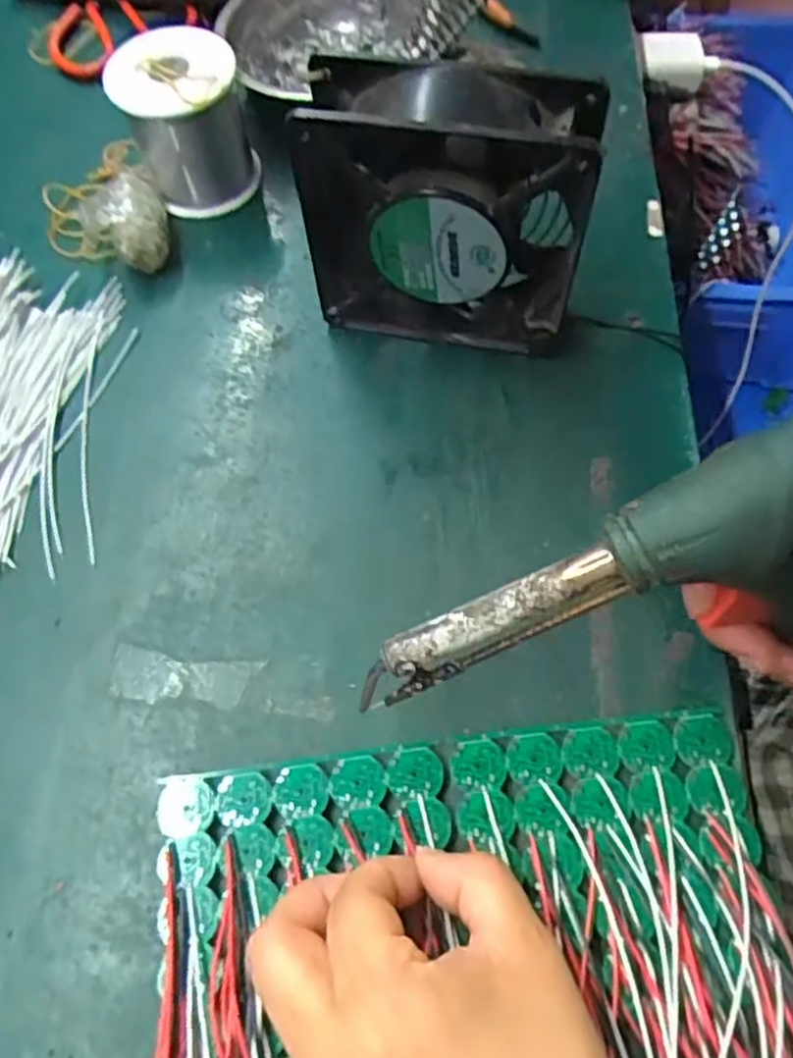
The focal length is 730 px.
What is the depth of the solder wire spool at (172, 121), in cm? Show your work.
Opposite edges: (146, 31), (240, 208)
Actual size ≈ 10.9 cm
Size in pixels = √((240 − 146)² + (208 − 31)²) = 200 px
Distance from the camera = focal length × actual size ÷ size in pixels = 730 × 10.9 ÷ 200 = 39.8 cm
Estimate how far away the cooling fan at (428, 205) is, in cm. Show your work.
Opposite edges: (291, 167), (602, 167)
Actual size ≈ 13.8 cm
Size in pixels = 602 − 291 = 311 px
Distance from the camera = focal length × actual size ÷ size in pixels = 730 × 13.8 ÷ 311 = 32.4 cm
